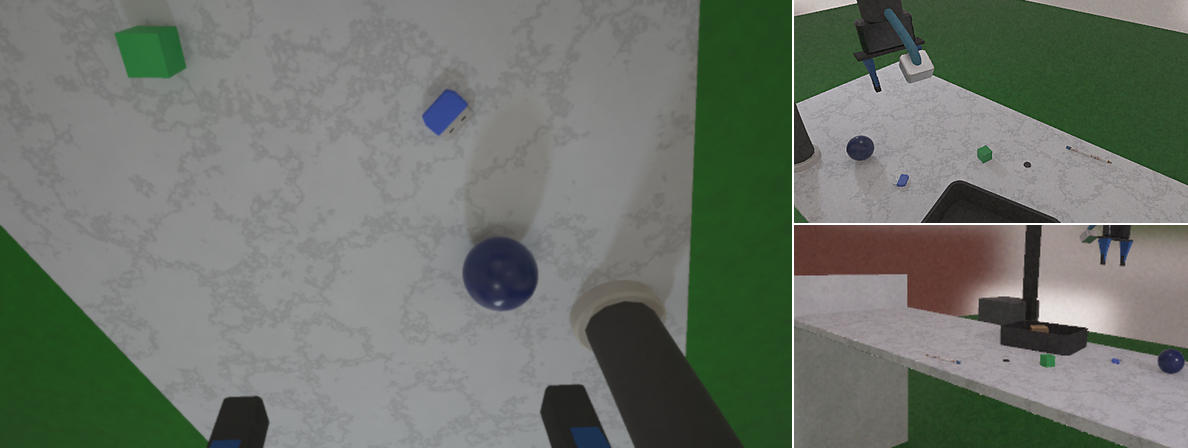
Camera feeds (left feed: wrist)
depth from camera for the block at column 152, row 52
Answer: 30.3 centimeters
how far away is the plug at column 447, row 114 from the camera in this shot
Answer: 34.4 centimeters
I want to know how far the ball at column 499, row 274 is from the camera.
Answer: 36.5 centimeters
Give me the range from the camera to the point at column 738, row 246.
Answer: 137.5 centimeters
Is the camera closer to the point at column 392, row 258 than to the point at column 606, row 386? True or false?
Answer: true
